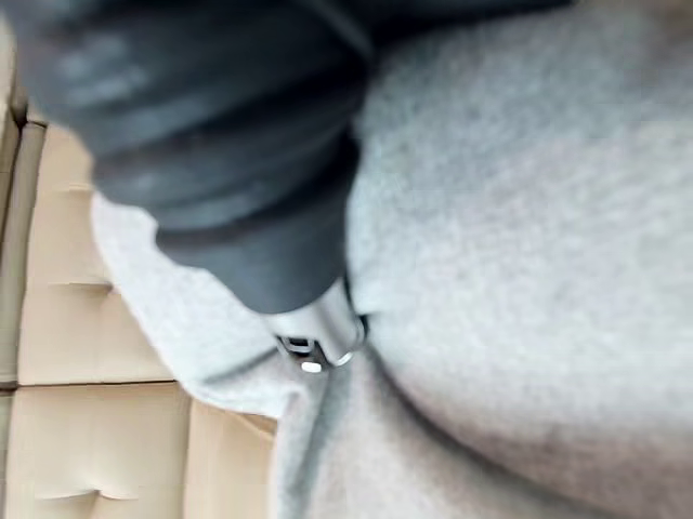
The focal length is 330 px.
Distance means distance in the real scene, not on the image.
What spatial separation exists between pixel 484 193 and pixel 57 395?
1.05 metres

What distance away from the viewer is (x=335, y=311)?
0.08m

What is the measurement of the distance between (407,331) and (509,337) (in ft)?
0.07

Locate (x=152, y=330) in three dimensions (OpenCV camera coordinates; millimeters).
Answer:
(-51, 16, 89)

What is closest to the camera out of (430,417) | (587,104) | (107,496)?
(587,104)

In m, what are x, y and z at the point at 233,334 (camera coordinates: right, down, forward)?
(-0.029, 0.017, 0.088)

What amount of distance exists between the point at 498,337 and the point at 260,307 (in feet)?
0.16

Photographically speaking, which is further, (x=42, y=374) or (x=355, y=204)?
(x=42, y=374)

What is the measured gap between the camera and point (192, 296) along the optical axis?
0.272 feet

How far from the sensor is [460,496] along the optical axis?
0.220 ft

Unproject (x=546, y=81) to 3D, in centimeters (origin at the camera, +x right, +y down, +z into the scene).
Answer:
(3.4, -3.1, 5.2)

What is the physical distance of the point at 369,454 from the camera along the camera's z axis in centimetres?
7.9

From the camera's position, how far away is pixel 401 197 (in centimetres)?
6.4

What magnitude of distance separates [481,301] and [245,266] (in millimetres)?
46

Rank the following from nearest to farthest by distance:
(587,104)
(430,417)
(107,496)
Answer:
1. (587,104)
2. (430,417)
3. (107,496)

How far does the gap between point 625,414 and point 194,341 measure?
9.6 centimetres

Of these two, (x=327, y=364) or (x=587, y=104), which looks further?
(x=327, y=364)

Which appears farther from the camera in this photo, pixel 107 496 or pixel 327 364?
pixel 107 496

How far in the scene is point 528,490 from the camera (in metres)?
0.06

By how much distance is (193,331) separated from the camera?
0.09m

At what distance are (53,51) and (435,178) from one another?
0.06 m

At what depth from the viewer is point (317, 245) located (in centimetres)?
6.4

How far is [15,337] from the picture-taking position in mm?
803
